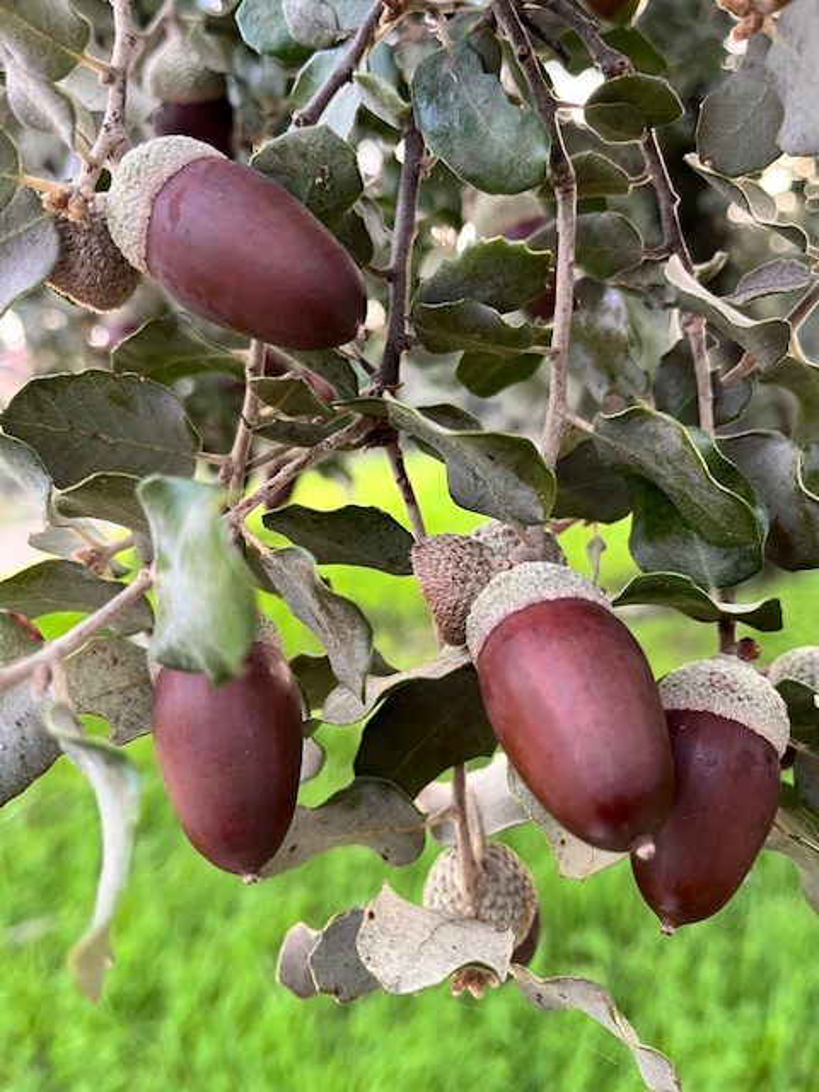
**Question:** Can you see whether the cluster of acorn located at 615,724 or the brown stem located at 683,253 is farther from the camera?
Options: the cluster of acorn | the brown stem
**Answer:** the brown stem

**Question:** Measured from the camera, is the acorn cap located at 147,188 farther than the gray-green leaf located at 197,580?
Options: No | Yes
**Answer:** Yes

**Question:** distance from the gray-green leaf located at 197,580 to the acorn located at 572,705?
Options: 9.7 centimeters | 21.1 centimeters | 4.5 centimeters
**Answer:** 4.5 centimeters

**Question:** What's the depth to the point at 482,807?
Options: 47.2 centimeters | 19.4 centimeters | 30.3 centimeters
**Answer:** 30.3 centimeters

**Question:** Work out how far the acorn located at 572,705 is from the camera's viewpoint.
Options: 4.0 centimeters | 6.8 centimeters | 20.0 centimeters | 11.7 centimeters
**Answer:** 20.0 centimeters

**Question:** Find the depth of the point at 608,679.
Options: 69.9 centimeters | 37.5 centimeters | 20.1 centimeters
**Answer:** 20.1 centimeters

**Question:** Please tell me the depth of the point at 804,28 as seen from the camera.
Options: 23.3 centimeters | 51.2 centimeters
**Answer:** 23.3 centimeters

